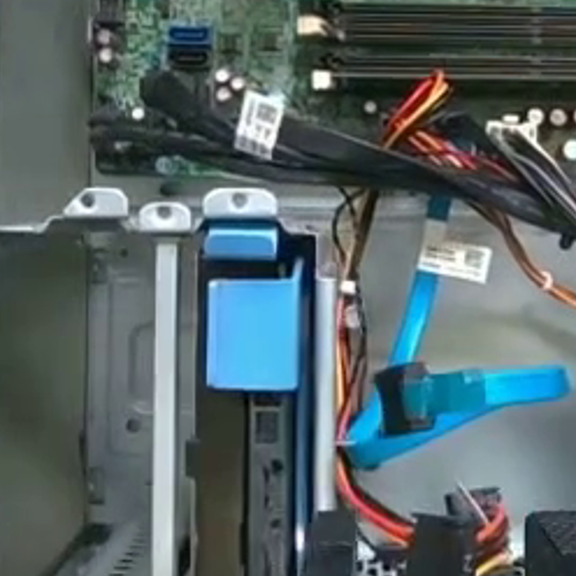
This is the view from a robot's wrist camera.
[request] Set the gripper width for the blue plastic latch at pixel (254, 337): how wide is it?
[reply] approx. 0.02 meters
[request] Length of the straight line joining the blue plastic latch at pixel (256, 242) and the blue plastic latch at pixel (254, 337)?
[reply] approx. 0.02 meters
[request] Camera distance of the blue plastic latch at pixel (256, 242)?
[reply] approx. 0.22 meters
